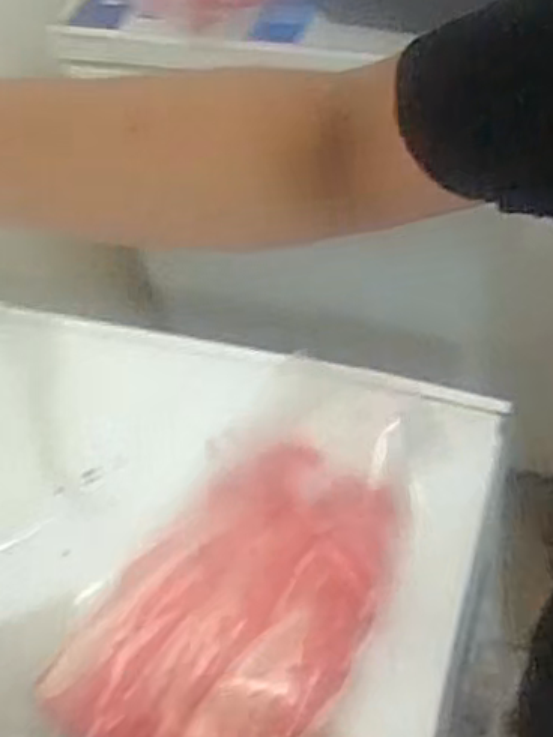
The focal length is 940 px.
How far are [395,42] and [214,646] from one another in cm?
66.9

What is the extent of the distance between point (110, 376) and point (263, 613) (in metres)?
0.288

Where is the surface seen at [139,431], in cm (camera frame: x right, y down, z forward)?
(-11.3, 5.1, 80.3)

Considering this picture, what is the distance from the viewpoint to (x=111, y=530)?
2.327 feet

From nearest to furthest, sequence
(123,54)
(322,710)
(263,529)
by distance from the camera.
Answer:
(322,710) → (263,529) → (123,54)

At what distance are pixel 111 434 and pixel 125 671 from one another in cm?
25.3

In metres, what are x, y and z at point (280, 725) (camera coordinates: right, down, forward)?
(0.003, 0.207, 0.571)

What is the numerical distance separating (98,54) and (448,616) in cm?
77.9

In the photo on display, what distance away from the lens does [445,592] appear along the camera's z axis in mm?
614

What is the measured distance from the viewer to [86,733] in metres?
0.593

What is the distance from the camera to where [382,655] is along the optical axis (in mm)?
589

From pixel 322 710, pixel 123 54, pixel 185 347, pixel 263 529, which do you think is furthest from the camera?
pixel 123 54

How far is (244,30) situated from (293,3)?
0.065 m

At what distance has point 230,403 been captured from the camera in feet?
2.504

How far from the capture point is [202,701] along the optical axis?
580mm

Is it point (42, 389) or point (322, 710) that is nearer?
point (322, 710)

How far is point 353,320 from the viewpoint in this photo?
4.005 ft

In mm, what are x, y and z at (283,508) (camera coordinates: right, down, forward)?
(5, 93, 647)

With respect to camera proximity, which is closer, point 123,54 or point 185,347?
point 185,347

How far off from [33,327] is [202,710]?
37.4 centimetres

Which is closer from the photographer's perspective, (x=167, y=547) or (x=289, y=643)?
(x=289, y=643)

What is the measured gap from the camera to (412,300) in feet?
4.023

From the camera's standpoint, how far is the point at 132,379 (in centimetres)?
79.9
